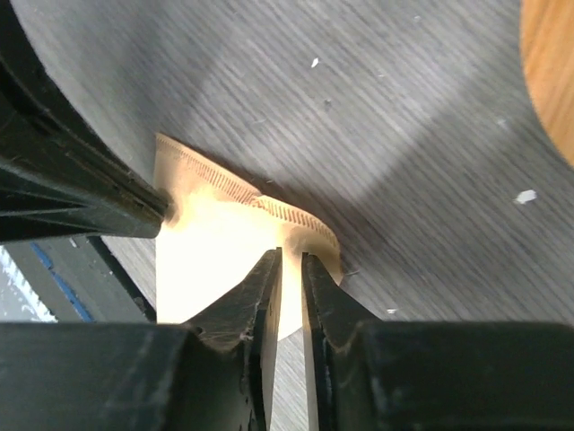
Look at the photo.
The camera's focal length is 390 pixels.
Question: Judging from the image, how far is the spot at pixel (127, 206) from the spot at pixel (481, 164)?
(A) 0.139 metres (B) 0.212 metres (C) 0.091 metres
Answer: A

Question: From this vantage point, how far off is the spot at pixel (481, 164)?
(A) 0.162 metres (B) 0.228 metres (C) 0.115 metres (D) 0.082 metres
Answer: C

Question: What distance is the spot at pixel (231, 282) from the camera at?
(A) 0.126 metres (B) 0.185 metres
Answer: B

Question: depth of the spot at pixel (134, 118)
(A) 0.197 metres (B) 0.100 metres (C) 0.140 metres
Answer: A

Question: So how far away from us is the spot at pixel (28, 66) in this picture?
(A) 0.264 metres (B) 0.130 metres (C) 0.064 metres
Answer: B

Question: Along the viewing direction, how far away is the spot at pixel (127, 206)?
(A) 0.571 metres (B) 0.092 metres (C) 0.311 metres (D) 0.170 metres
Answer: D

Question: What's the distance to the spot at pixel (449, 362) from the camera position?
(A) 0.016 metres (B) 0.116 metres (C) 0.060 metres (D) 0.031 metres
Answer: D

